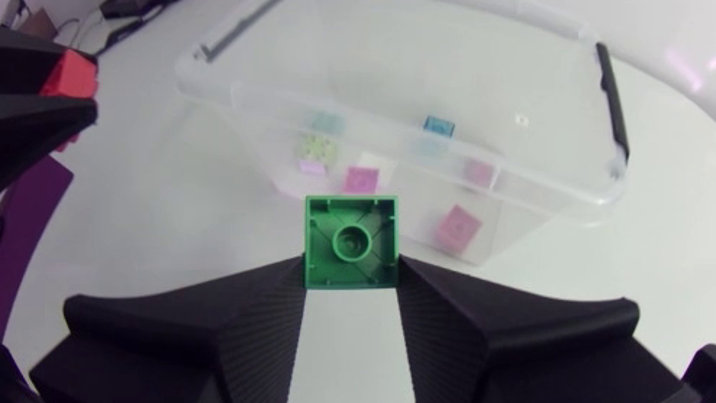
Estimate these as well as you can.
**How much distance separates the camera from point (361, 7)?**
26.7 cm

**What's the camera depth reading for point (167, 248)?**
31.1 cm

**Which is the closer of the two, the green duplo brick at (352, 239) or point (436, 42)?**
the green duplo brick at (352, 239)

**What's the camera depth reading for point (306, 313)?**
27.6 cm

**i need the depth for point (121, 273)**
29.8 cm

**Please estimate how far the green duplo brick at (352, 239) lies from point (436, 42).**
22.7 cm

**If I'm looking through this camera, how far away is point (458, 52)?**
26.3 cm

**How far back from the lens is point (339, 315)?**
27.5 cm

